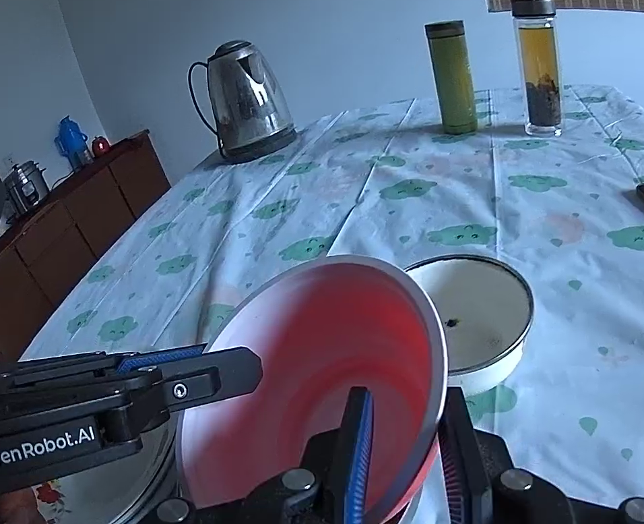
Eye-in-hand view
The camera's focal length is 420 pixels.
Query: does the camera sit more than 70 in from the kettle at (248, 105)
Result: No.
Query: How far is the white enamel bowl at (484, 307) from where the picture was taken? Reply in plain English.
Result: Measured from the camera, the white enamel bowl at (484, 307) is 11.0 in away.
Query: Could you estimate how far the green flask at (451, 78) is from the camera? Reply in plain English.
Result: The green flask at (451, 78) lies at roughly 22.6 in from the camera.
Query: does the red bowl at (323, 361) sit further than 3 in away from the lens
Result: Yes.
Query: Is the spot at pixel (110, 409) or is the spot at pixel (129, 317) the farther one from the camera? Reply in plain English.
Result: When the spot at pixel (110, 409) and the spot at pixel (129, 317) are compared by camera distance, the farther is the spot at pixel (129, 317).
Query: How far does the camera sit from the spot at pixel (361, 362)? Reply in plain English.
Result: The spot at pixel (361, 362) lies at roughly 6.7 in from the camera.
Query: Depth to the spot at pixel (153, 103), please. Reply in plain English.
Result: The spot at pixel (153, 103) sits 93.8 in from the camera.
